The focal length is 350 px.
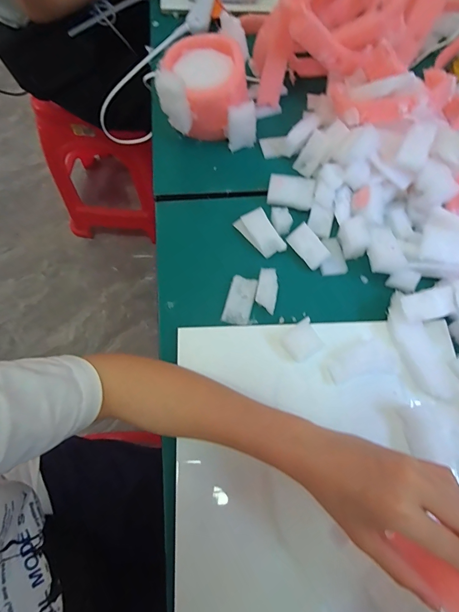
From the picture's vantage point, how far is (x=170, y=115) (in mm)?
415

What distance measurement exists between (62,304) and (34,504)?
0.956m

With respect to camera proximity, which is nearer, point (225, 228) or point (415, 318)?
point (415, 318)

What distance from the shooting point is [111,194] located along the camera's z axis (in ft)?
4.585

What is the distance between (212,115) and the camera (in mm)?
436

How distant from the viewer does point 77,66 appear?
734 mm

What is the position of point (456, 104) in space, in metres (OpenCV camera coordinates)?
(0.294, -0.261, 0.440)

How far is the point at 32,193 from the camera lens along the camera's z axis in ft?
4.454

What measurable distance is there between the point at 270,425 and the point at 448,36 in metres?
0.678

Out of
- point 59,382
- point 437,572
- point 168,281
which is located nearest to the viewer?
point 437,572

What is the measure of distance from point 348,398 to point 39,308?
111.6 centimetres

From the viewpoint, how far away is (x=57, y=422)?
275 mm

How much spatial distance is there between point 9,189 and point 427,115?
1.448 meters

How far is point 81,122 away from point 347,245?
0.785 metres

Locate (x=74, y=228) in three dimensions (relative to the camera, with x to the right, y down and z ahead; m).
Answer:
(-0.545, -0.274, 1.249)

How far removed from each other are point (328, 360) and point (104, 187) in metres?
1.315

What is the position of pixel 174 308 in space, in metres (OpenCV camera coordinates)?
(-0.060, 0.002, 0.391)

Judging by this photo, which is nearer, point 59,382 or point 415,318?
point 59,382

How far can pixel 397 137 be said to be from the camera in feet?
1.323

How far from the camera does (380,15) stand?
389mm

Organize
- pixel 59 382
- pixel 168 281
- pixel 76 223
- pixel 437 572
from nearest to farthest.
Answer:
pixel 437 572
pixel 59 382
pixel 168 281
pixel 76 223

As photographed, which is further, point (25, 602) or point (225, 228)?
point (225, 228)

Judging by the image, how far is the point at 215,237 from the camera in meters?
0.430
